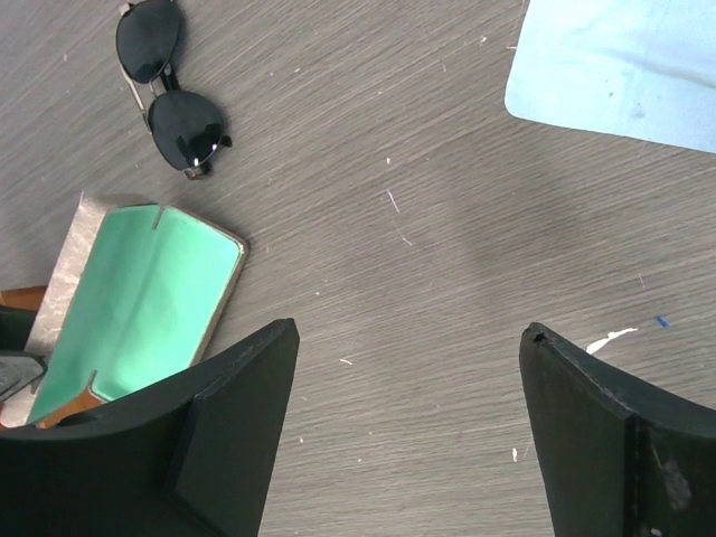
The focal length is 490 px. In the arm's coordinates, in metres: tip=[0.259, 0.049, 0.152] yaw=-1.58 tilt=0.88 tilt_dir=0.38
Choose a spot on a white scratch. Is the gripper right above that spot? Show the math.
White scratch: pixel (615, 335)
Going straight down, the gripper lands at: (512, 287)
Gap right in the picture ≈ 0.056 m
Gap up in the picture ≈ -0.023 m
Picture right, in the arm's axes = (cos(yaw), sin(yaw)) = (cos(-1.58), sin(-1.58)) = (-0.009, -1.000)
Picture up, in the arm's axes = (-sin(yaw), cos(yaw)) = (1.000, -0.009)
Move = gap right × picture right + gap up × picture up = 0.056 × (-0.009, -1.000) + (-0.023) × (1.000, -0.009) = (-0.024, -0.056) m
Goal = tip + move = (0.259, 0.049) + (-0.024, -0.056) = (0.235, -0.007) m
Distance to move = √((-0.024)² + (-0.056)²) = 0.061 m
Lined up (within 0.02 m)? 0.061 ≥ 0.02, so no
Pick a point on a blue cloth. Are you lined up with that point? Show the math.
Blue cloth: pixel (685, 73)
Going straight down, the gripper lands at: (512, 287)
Gap right in the picture ≈ 0.084 m
Gap up in the picture ≈ 0.107 m
Picture right, in the arm's axes = (cos(yaw), sin(yaw)) = (cos(-1.58), sin(-1.58)) = (-0.009, -1.000)
Picture up, in the arm's axes = (-sin(yaw), cos(yaw)) = (1.000, -0.009)
Move = gap right × picture right + gap up × picture up = 0.084 × (-0.009, -1.000) + 0.107 × (1.000, -0.009) = (0.106, -0.085) m
Goal = tip + move = (0.259, 0.049) + (0.106, -0.085) = (0.365, -0.036) m
Distance to move = √(0.106² + (-0.085)²) = 0.136 m
Lined up (within 0.02 m)? 0.136 ≥ 0.02, so no
